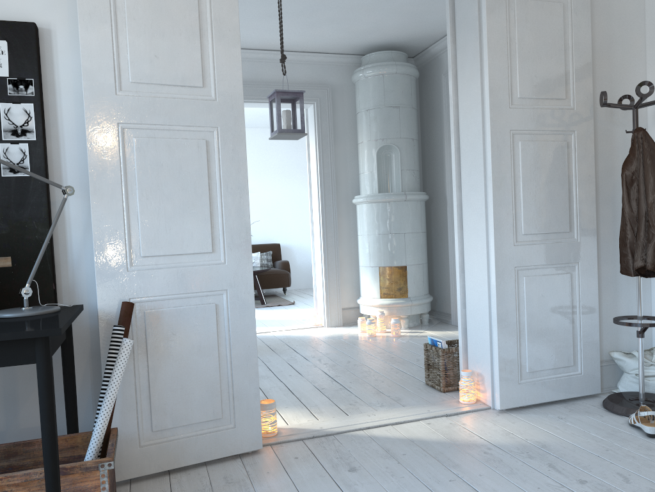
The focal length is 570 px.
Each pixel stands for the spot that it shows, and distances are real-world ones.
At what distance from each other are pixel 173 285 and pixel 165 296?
6 centimetres

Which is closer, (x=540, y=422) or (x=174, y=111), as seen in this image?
(x=174, y=111)

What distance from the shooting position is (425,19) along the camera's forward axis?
196 inches

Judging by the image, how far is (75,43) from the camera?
2396 millimetres

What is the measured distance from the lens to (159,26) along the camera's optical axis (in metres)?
2.37

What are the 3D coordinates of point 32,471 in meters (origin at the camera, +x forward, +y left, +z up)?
(1.83, 0.95, -0.69)

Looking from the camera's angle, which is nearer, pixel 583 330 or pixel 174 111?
pixel 174 111

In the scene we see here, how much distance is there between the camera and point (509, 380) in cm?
301

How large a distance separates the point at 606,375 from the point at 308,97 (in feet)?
12.6

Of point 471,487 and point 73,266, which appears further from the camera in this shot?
point 73,266

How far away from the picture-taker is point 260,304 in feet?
26.5

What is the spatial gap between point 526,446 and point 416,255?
3.16 metres

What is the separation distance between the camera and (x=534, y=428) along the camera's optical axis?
2762mm

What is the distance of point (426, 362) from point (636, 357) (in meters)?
1.19

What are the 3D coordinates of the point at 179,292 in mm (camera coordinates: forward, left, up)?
(2434, 635, -154)

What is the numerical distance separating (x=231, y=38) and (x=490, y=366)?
6.94 ft

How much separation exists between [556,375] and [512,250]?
74 centimetres

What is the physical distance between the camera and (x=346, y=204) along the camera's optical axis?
19.7 ft

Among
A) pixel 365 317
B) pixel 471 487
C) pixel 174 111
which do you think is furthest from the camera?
pixel 365 317

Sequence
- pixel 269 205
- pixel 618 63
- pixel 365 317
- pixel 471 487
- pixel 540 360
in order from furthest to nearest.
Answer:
pixel 269 205, pixel 365 317, pixel 618 63, pixel 540 360, pixel 471 487

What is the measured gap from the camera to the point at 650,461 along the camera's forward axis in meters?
2.33

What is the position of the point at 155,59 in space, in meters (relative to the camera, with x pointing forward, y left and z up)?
(2.37, 0.72, 0.82)

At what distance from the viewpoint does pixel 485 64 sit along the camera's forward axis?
294cm
